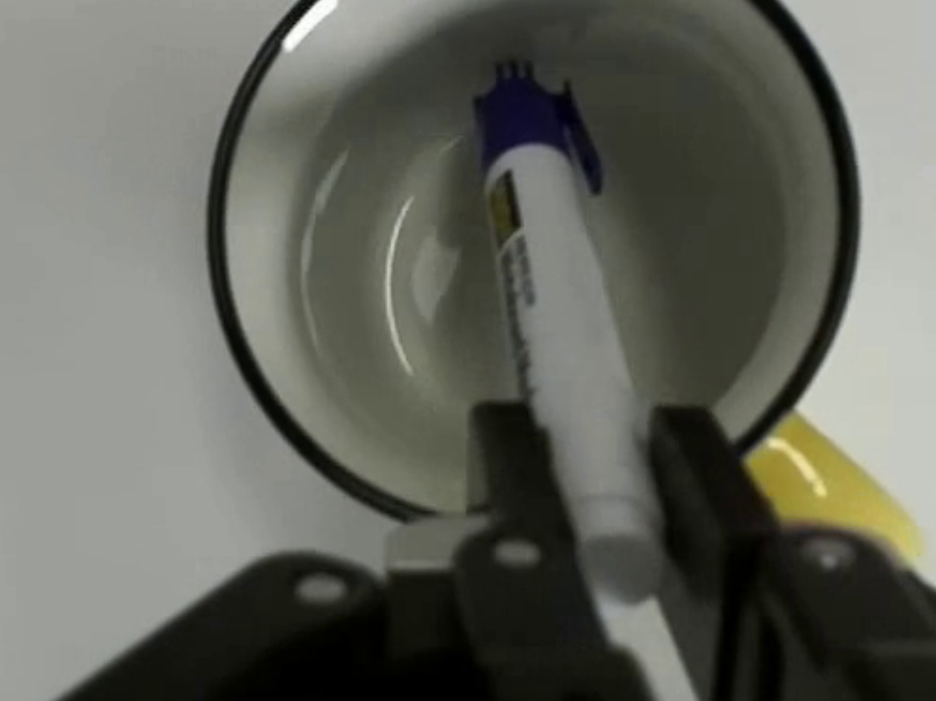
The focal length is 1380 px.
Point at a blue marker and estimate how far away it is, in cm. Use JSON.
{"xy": [542, 164], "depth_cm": 21.6}
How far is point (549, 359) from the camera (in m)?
0.17
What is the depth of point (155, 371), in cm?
30.1
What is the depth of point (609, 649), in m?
0.11
